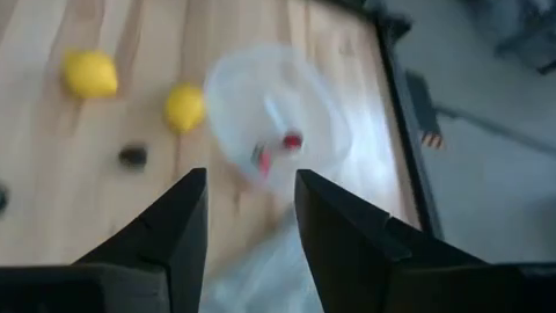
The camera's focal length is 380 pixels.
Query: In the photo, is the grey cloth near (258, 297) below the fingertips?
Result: Yes.
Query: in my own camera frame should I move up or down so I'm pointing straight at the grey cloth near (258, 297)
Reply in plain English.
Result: To be aimed dead at the grey cloth near (258, 297), I should move in my camera view down.
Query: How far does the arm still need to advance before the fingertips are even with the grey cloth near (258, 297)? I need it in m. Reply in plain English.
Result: The approach depth from the fingertips to the grey cloth near (258, 297) is about 0.165 m.
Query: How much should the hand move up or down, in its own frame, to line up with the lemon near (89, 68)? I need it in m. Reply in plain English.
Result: The TCP, moving up or down in the end effector's frame to center on the lemon near (89, 68), needs to go 0.023 m down.
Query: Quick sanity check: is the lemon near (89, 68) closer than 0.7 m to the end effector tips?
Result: yes
